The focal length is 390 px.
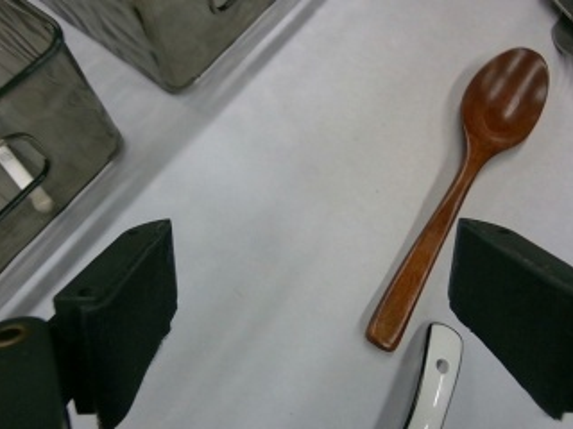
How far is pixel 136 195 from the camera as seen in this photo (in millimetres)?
195

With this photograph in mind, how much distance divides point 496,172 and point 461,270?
0.472 feet

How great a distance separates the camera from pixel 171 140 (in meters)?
0.20

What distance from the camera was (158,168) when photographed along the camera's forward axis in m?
0.20

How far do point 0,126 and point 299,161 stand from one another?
12.9 cm

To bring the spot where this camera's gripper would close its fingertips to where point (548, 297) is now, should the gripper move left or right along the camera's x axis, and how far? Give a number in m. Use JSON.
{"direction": "right", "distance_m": 0.039}

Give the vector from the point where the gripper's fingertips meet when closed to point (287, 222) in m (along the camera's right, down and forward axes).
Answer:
(-0.008, -0.004, 0.083)

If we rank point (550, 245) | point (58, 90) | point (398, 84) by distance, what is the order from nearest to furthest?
point (58, 90), point (550, 245), point (398, 84)

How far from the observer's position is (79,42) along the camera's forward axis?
0.715ft

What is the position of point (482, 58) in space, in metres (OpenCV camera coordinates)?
(0.119, -0.095, 0.235)

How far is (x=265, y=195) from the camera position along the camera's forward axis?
200 millimetres

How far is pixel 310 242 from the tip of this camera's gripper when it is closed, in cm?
8.1

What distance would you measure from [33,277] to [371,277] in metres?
0.16

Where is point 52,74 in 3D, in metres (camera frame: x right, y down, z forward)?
(-0.081, -0.049, 0.134)

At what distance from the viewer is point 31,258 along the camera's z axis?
182mm

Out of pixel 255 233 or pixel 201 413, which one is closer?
pixel 201 413

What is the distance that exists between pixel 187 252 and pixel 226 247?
1.9cm

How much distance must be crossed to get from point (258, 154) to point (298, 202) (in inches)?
1.33

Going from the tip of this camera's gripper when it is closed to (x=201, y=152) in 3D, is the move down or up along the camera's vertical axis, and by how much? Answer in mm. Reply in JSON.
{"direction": "up", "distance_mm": 40}

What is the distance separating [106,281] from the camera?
0.07 meters

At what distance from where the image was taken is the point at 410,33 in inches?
9.32

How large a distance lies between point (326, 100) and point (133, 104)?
10.6 centimetres

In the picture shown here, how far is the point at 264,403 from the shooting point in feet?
0.56

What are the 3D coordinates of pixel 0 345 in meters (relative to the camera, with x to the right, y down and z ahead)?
(-0.045, 0.021, 0.060)

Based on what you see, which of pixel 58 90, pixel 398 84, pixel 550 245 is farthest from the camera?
pixel 398 84

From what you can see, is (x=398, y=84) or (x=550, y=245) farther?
(x=398, y=84)

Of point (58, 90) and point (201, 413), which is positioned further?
point (201, 413)
